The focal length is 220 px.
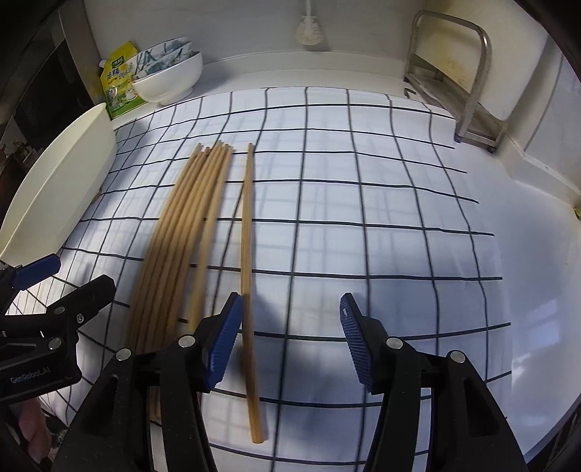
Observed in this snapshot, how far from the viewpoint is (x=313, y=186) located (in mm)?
169

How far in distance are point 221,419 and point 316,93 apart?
0.301 meters

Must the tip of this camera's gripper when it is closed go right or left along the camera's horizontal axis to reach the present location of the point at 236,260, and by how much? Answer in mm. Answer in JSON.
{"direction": "left", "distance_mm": 38}

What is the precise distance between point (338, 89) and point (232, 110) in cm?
12.9

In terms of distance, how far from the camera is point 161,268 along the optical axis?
0.140 metres

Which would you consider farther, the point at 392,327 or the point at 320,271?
the point at 320,271

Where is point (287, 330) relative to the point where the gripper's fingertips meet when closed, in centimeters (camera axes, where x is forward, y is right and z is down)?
(-0.8, -0.4, 1.1)

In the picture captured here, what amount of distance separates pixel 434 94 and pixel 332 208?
0.286 metres

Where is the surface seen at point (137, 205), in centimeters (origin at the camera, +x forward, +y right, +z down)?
(17.7, -15.0, -4.1)

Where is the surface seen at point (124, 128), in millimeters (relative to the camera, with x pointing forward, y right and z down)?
(259, -283, -203)

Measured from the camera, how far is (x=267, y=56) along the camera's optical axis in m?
0.300

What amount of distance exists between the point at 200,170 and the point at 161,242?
77 mm

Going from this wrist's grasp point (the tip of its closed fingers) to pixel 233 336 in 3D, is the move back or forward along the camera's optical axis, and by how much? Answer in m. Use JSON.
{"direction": "back", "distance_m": 0.033}

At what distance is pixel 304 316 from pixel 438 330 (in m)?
0.086

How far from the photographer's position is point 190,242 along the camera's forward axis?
5.85 inches

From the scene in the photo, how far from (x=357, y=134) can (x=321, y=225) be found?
119 mm

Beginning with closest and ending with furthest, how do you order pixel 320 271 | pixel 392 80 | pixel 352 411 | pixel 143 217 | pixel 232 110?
1. pixel 352 411
2. pixel 320 271
3. pixel 143 217
4. pixel 232 110
5. pixel 392 80

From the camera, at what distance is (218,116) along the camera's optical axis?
9.13 inches

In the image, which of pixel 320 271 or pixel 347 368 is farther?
pixel 320 271

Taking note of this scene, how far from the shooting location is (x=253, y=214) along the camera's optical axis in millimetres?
161

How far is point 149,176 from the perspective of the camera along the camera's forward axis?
0.196m

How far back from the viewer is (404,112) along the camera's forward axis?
0.187m

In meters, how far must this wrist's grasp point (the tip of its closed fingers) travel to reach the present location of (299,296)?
0.008

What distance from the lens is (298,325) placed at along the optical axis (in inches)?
4.80

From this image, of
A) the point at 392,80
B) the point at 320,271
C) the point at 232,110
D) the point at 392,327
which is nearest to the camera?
the point at 392,327

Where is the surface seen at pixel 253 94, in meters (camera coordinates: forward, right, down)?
(0.219, -0.046, -0.183)

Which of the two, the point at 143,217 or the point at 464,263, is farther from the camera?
the point at 143,217
